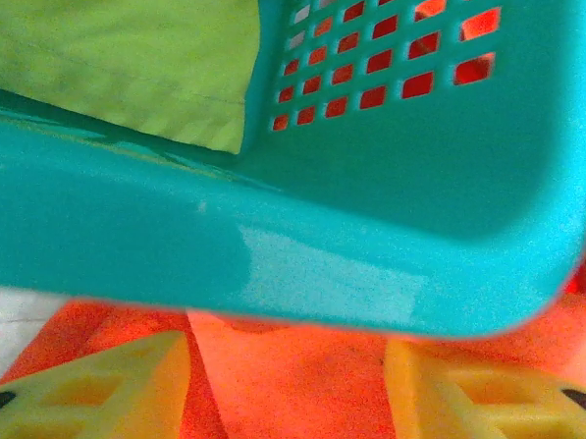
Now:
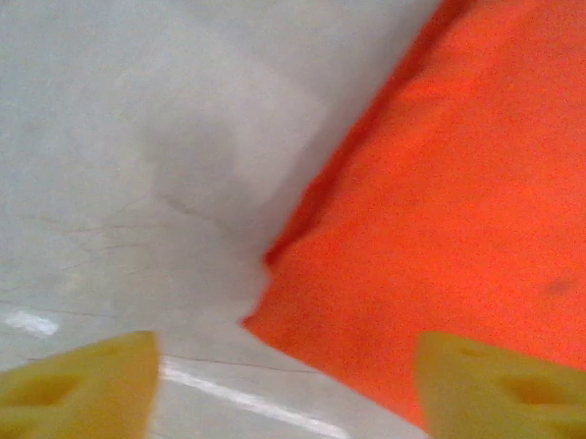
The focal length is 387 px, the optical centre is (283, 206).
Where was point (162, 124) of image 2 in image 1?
out of view
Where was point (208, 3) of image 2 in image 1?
out of view
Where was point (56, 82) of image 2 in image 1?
out of view
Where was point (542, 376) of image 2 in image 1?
on the gripper
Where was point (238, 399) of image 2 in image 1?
out of view
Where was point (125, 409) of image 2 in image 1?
on the gripper
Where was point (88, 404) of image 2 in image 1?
on the gripper
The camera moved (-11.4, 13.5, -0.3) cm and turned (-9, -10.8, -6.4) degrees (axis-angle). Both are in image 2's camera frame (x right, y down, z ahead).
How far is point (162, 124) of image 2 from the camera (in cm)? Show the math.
In image 1: out of view, so can't triangulate
Depth by eye: about 12.8 cm
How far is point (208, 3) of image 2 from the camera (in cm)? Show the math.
In image 1: out of view, so can't triangulate
Depth by eye: about 12.6 cm
